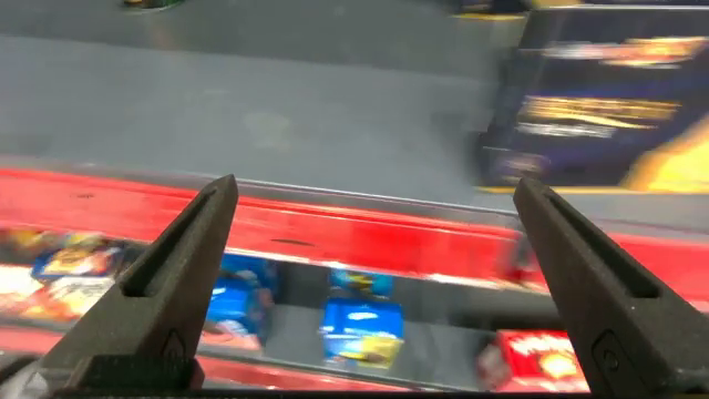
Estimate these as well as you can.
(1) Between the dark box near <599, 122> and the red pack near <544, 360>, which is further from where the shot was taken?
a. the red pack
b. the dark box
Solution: a.
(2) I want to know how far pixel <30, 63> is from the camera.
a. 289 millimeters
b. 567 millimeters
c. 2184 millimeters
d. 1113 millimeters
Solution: a.
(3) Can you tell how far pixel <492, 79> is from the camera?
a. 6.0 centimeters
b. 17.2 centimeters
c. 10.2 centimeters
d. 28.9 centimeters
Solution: d.
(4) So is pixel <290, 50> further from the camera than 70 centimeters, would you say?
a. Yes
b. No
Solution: b.
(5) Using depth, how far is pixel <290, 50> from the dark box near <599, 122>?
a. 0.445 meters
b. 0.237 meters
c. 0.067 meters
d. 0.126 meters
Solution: b.
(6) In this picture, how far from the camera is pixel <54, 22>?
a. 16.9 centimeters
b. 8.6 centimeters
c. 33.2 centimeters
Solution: c.
